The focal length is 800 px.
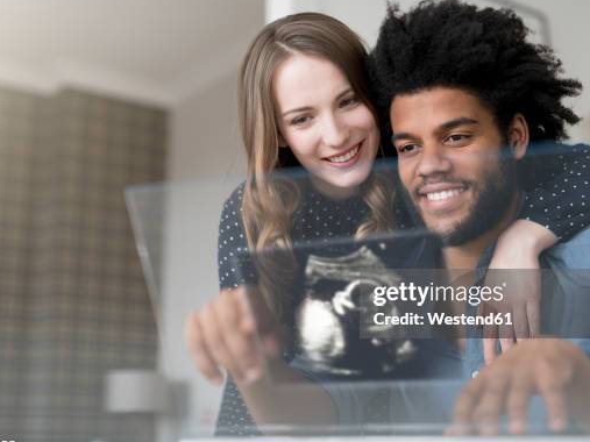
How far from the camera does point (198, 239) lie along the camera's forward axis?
542 millimetres

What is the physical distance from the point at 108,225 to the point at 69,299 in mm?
246

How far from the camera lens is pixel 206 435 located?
0.53 m

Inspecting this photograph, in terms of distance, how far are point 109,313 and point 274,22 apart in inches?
72.7

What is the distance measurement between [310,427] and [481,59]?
26 cm

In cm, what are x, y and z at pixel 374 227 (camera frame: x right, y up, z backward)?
(5, 0, -50)

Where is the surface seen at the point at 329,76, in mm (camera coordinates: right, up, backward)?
(24, 98, -542)

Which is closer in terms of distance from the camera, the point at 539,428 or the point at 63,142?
the point at 539,428

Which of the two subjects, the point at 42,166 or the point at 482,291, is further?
the point at 42,166

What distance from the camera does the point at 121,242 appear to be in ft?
7.78

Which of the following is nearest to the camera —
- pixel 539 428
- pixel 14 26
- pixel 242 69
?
pixel 539 428

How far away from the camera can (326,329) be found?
0.51m

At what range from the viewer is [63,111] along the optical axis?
7.70ft

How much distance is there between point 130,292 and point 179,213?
189cm

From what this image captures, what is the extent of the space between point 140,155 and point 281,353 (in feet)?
6.62

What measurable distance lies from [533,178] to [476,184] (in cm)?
3

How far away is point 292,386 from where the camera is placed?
51 cm

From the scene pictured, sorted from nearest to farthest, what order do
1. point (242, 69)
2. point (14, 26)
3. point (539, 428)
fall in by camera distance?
1. point (539, 428)
2. point (242, 69)
3. point (14, 26)

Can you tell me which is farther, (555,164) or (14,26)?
(14,26)

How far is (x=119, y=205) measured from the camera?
7.85 feet

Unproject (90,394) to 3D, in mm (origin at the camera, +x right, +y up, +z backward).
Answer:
(-603, -512, -2365)

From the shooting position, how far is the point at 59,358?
220cm

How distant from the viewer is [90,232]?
231 cm
